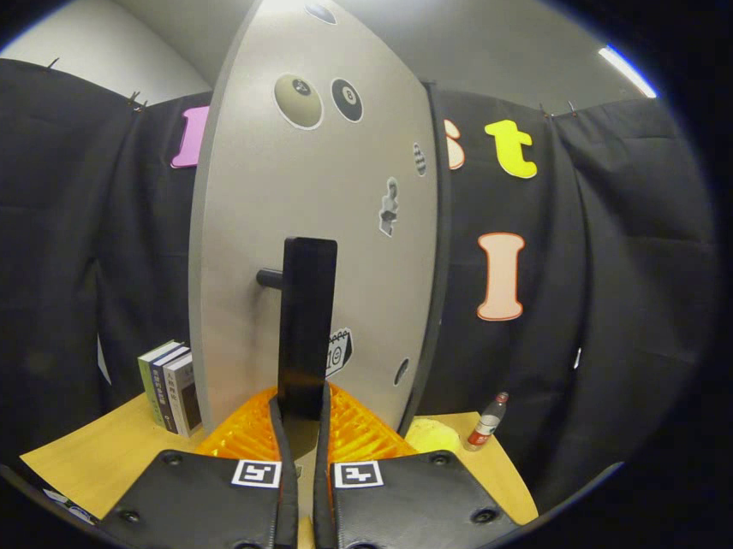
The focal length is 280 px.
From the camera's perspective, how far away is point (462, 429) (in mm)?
732

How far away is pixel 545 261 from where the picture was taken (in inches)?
33.67

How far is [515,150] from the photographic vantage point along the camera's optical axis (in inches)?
33.87

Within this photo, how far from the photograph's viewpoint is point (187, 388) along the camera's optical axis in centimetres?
50.8

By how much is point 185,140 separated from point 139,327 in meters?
0.80

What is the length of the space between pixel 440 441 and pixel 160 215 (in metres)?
1.16

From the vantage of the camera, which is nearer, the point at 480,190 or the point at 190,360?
the point at 190,360

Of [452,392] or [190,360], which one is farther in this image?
[452,392]

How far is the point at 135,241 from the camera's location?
28.34 inches

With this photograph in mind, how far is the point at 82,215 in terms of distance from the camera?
0.58 meters

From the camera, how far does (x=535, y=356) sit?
0.86 m

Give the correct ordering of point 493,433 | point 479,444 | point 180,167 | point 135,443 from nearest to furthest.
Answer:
point 135,443 → point 479,444 → point 180,167 → point 493,433

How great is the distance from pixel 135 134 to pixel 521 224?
154.8 cm

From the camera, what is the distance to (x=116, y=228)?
0.70 metres

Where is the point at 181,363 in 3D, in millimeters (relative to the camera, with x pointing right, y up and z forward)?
(-408, -237, 507)

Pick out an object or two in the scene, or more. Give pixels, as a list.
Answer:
- cabinet door (270, 239)

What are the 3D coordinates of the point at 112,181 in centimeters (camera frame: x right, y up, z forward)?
(-94.9, 43.0, 69.0)

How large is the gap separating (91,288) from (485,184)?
1466mm
